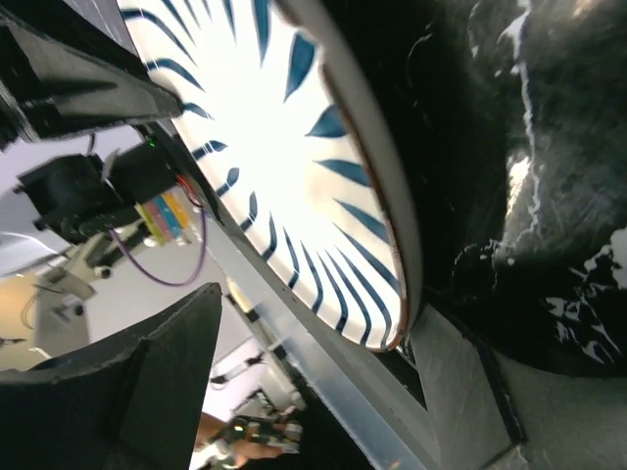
Prompt: Find the real distance, not the image one, between point column 552, row 76 and point column 583, row 44. Use cm. Return JSON.
Response: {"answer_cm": 0.7}

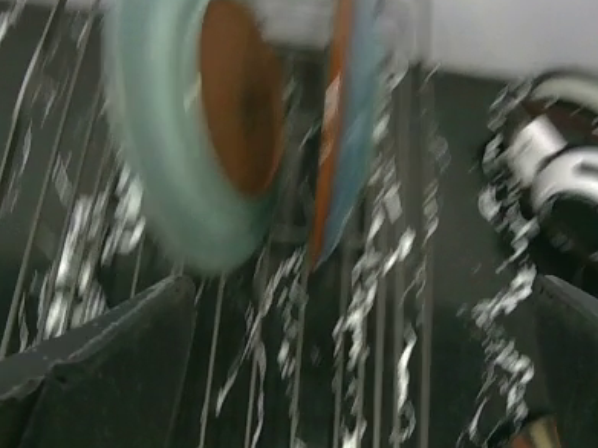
Prompt: Find the real distance, not the image one, between point column 415, row 16 and point column 571, row 355. Use cm. Return JSON.
Response: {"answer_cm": 43.5}

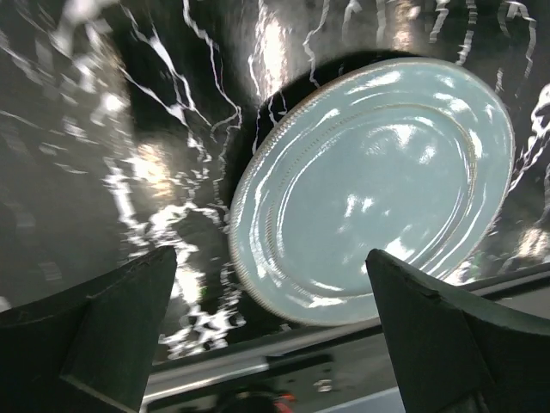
Prompt: Find the real distance, not the image one, between point column 371, row 264 and point column 191, row 356. Use cm. Return JSON.
Response: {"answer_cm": 23.2}

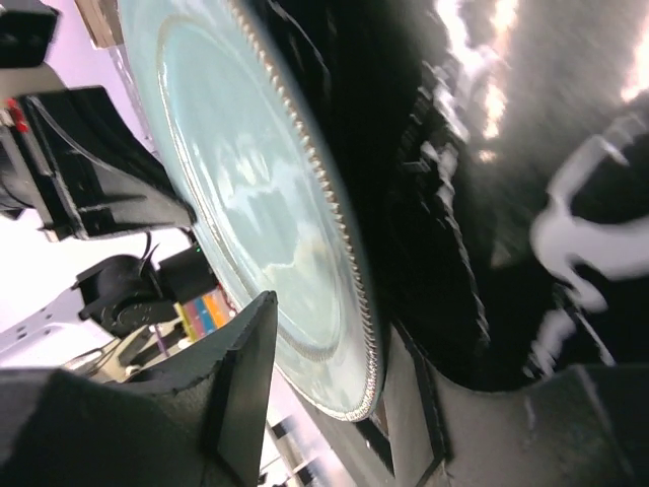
Prompt: Find the real distance, not the image one, between point column 257, row 85 and point column 19, row 148. Use cm. Return JSON.
Response: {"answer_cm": 21.2}

